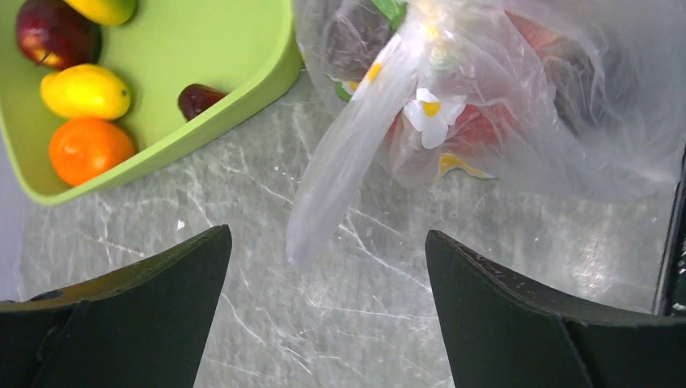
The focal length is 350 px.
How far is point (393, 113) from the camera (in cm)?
16.2
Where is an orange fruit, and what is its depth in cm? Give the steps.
Position in the image: (91, 145)
Opposite edges: (53, 164), (119, 128)
Span in pixels = √((119 - 53)² + (164 - 128)²) = 75 px
True span ≈ 7.7 cm
Depth = focal length × true span / span in pixels = 350 × 7.7 / 75 = 35.9 cm
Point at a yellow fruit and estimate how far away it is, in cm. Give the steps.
Position in the image: (84, 92)
Opposite edges: (40, 89), (130, 93)
Span in pixels = √((130 - 40)² + (93 - 89)²) = 90 px
True span ≈ 10.6 cm
Depth = focal length × true span / span in pixels = 350 × 10.6 / 90 = 41.2 cm
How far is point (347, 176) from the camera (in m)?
0.157
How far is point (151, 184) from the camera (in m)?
0.407
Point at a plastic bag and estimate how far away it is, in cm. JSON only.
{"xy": [520, 90], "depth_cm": 16.1}
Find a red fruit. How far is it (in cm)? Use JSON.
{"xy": [58, 35], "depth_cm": 38.5}
